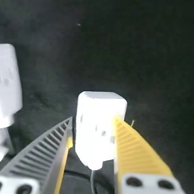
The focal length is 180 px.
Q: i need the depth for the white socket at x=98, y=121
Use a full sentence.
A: Along the camera's viewing axis, the white socket at x=98, y=121 is 11 centimetres out.
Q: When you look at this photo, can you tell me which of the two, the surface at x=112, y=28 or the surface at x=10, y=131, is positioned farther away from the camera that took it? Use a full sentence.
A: Between the surface at x=112, y=28 and the surface at x=10, y=131, the greater distance from the camera belongs to the surface at x=10, y=131.
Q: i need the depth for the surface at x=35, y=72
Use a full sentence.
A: The surface at x=35, y=72 has a depth from the camera of 11 centimetres.
